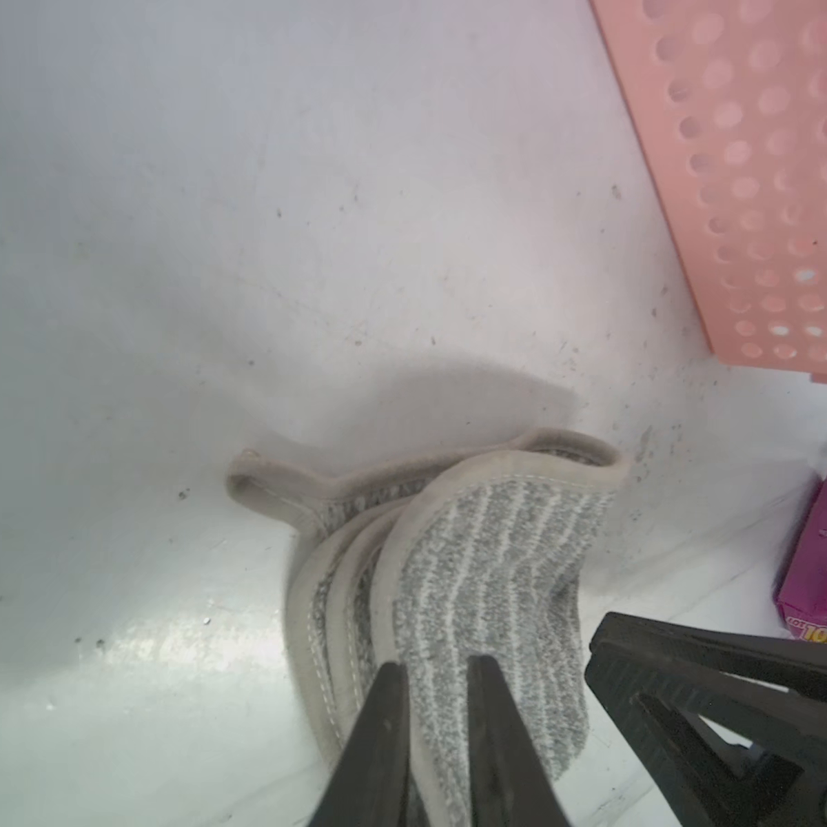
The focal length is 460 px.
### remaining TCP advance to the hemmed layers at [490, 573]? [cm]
Roughly 5.2 cm.

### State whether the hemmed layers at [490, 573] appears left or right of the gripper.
My answer: right.

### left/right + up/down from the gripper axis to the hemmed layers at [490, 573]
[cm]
It's 2.7 cm to the right and 2.6 cm down in the gripper's frame.

